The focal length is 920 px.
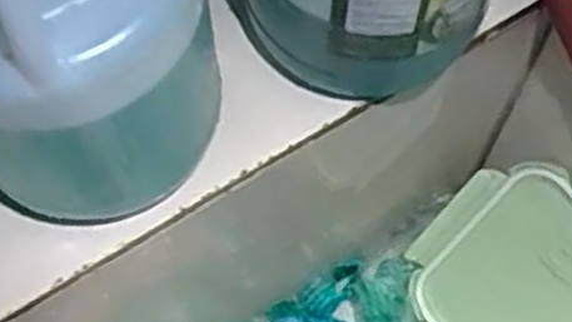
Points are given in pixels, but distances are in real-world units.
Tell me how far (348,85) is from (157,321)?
40.5 cm

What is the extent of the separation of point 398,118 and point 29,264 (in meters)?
0.39

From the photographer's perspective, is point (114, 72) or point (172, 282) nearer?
point (114, 72)

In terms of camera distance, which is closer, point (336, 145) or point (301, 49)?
point (301, 49)

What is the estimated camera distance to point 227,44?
0.59 metres

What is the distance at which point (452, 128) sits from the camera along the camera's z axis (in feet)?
2.62

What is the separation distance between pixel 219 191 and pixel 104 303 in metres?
0.35

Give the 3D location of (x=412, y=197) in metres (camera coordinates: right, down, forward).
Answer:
(0.117, 0.034, 0.854)

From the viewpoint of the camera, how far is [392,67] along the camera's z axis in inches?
20.84

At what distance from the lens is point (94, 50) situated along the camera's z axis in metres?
0.39

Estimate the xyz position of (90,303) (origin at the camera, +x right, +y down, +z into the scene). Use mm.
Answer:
(-185, 135, 857)

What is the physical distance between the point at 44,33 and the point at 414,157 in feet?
1.61

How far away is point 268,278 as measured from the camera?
0.88 meters

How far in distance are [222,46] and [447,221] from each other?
0.961 feet

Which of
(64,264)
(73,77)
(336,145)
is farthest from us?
(336,145)

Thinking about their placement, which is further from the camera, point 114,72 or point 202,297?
point 202,297

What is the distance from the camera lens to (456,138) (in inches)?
31.87

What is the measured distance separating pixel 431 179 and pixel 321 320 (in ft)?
0.56

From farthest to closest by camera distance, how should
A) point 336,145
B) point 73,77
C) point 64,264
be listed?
1. point 336,145
2. point 64,264
3. point 73,77

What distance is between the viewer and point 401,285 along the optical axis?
2.765 feet

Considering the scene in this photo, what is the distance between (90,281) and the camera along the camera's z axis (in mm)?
851

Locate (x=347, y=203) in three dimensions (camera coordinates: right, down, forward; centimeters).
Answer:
(5.7, 4.0, 85.7)

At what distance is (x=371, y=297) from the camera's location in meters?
0.85
